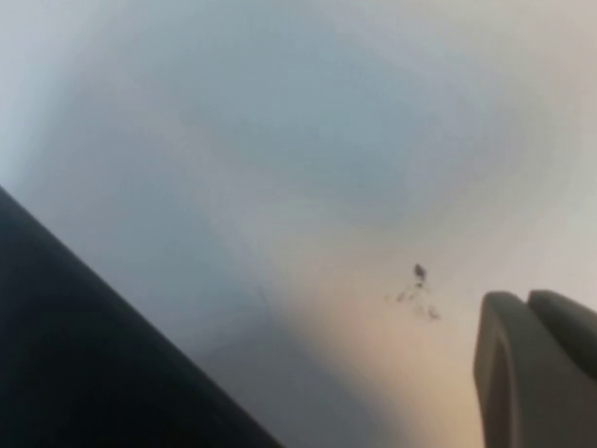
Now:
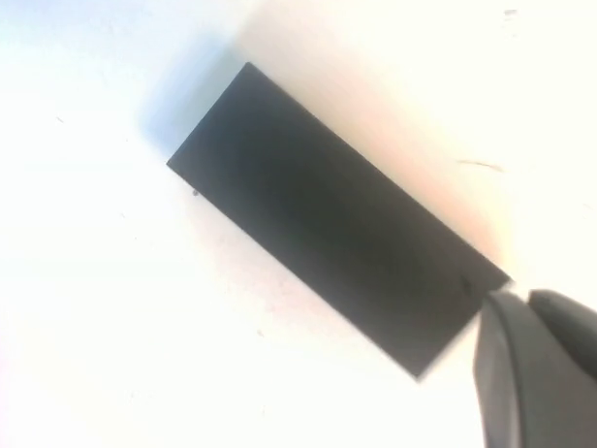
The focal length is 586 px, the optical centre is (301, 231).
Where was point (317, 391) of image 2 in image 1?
out of view
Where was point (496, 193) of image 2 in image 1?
out of view
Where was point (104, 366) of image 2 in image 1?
out of view
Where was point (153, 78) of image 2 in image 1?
out of view
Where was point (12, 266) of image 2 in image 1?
out of view
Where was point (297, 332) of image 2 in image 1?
out of view
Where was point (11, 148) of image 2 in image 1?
out of view
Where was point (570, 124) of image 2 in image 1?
out of view
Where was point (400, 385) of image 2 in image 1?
out of view
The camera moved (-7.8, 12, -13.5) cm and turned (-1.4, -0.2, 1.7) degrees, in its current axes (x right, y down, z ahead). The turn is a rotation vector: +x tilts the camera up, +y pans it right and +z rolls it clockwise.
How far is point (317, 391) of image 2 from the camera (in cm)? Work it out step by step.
Match in image 1: out of view, so can't triangulate
Depth by eye ≈ 33.3 cm
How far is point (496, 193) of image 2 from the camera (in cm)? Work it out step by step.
Match in image 1: out of view, so can't triangulate
Depth by eye ≈ 31.7 cm
